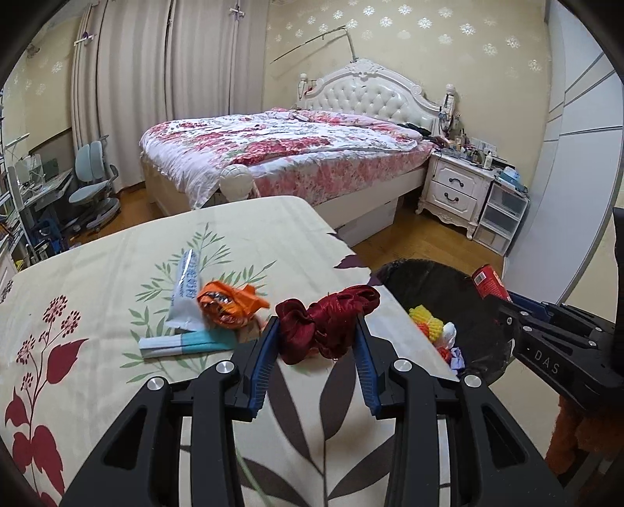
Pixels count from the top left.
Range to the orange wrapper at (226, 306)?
186 mm.
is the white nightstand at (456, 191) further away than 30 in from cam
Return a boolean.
True
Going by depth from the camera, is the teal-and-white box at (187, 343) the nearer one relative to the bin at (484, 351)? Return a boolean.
True
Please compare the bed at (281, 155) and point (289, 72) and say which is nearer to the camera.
The bed at (281, 155).
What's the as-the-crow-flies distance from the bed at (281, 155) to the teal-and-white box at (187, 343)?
710 mm.
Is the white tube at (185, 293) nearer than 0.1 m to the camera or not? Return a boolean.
False
